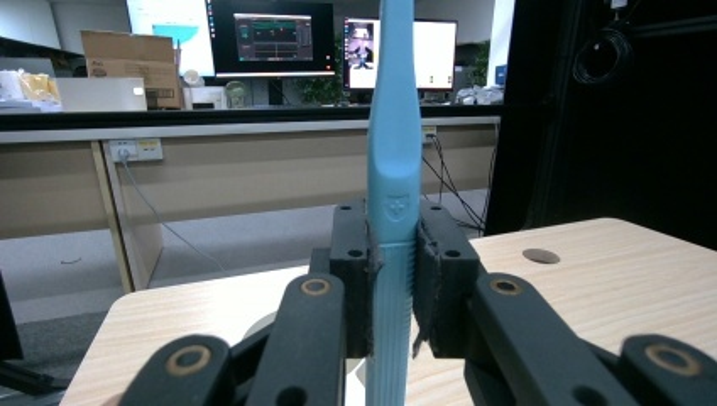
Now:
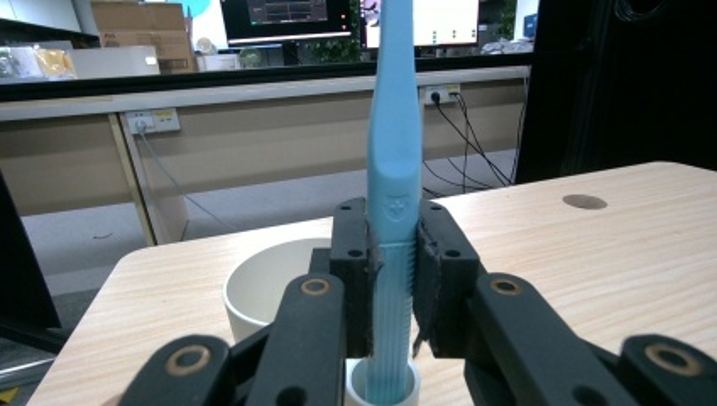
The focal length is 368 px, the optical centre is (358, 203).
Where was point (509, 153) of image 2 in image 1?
[482, 191]
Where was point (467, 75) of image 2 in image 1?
[443, 118]
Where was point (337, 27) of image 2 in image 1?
[322, 67]
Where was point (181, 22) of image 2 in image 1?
[170, 54]
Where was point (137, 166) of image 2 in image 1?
[116, 194]
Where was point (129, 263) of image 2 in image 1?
[121, 307]
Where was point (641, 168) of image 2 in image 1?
[592, 223]
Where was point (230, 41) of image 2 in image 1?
[218, 74]
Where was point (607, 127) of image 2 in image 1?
[569, 175]
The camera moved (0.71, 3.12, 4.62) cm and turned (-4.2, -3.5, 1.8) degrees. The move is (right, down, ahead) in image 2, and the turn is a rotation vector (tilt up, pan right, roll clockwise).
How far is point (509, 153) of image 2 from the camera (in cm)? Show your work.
In image 1: (482, 191)
Lens distortion: small
With the camera's turn undone = (482, 191) rotated by (4.2, 3.5, -1.8) degrees = (507, 159)
Disparity in y = 159 - 153 = 6 px, too small to triangulate
Depth ≈ 175.4 cm
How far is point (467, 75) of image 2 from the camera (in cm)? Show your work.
In image 1: (443, 118)
Lens distortion: small
With the camera's turn undone = (443, 118) rotated by (4.2, 3.5, -1.8) degrees = (466, 84)
Disparity in y = 84 - 75 = 9 px, too small to triangulate
Depth ≈ 151.9 cm
